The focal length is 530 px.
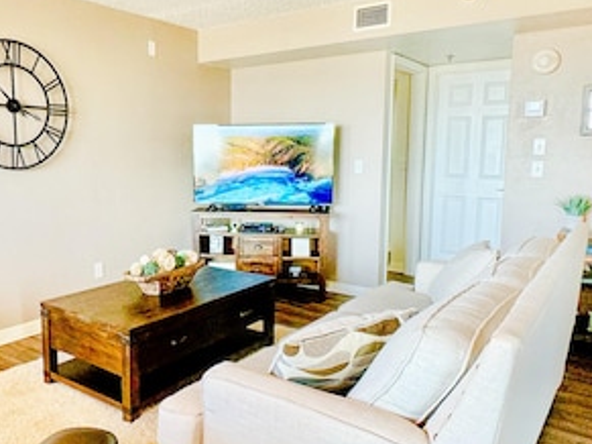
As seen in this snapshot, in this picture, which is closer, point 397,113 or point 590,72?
point 590,72

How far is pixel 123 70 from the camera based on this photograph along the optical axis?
13.0ft

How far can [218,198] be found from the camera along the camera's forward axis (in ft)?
15.1

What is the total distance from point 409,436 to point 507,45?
3.81 meters

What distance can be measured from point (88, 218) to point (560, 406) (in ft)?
10.4

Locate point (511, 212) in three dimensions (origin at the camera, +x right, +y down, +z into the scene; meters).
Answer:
(1.48, -0.07, 4.02)

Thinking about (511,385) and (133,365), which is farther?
(133,365)

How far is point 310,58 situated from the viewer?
465cm

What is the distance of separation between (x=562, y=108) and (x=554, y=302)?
2.28 meters

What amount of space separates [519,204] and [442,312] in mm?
2742

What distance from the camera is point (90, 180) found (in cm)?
381

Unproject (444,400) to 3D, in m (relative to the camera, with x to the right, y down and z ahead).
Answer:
(0.35, 0.44, 1.37)

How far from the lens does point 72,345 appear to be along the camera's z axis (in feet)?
8.30

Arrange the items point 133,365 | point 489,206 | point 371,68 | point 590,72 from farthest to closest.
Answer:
1. point 489,206
2. point 371,68
3. point 590,72
4. point 133,365

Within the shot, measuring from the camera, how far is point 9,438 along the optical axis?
7.18ft

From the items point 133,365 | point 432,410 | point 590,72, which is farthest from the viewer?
point 590,72

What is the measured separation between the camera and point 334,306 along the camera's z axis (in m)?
4.41

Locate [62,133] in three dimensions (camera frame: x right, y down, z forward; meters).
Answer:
(-1.69, -0.64, 3.54)

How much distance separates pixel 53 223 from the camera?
3576 millimetres

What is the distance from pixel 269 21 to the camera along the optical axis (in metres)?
4.30

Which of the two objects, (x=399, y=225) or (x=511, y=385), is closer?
(x=511, y=385)

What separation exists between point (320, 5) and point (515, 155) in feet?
5.83

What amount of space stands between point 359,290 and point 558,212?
1.65m
